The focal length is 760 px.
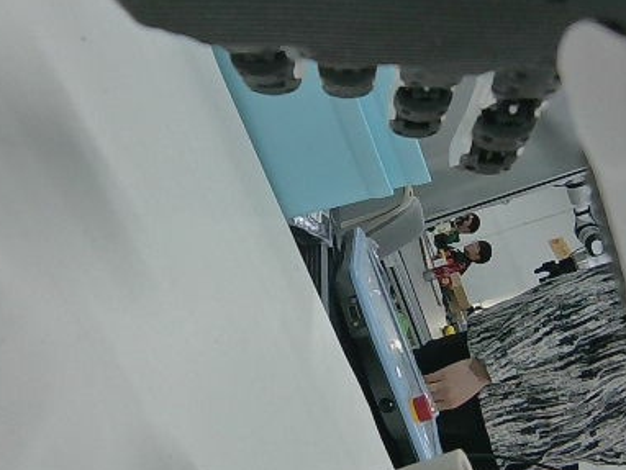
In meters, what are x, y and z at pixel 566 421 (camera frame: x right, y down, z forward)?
(0.523, 0.387, 1.537)

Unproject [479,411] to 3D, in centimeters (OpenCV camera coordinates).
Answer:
(34.7, 36.9, 155.7)

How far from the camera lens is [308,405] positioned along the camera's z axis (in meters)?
0.499

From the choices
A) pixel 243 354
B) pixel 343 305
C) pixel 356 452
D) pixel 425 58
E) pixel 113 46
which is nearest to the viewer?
pixel 425 58

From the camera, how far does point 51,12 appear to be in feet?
1.049

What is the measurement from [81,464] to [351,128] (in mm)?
386

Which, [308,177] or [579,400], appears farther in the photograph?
[579,400]

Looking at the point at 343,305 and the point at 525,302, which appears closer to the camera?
the point at 343,305

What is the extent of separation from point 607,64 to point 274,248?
46.7 centimetres

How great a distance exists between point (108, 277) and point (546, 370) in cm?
137.2

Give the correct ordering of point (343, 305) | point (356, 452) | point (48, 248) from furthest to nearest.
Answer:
1. point (343, 305)
2. point (356, 452)
3. point (48, 248)

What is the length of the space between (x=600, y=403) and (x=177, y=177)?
1.364 m

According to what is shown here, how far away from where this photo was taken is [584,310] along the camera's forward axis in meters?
1.517

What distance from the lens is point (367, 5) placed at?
0.087 meters

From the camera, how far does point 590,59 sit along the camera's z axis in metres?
0.087

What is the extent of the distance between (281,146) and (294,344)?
0.527 feet

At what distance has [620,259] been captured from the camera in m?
0.107

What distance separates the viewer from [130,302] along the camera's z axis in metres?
0.300

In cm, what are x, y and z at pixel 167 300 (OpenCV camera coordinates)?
(-6.4, 2.9, 33.6)

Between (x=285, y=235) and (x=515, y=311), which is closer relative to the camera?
(x=285, y=235)

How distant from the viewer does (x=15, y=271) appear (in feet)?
0.768

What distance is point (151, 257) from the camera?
1.098 feet

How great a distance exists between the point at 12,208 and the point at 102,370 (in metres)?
0.063
